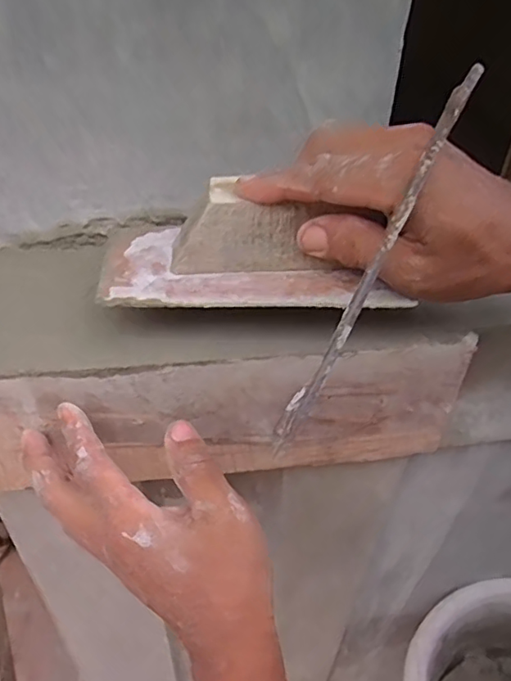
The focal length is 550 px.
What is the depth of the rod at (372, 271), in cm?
23.6
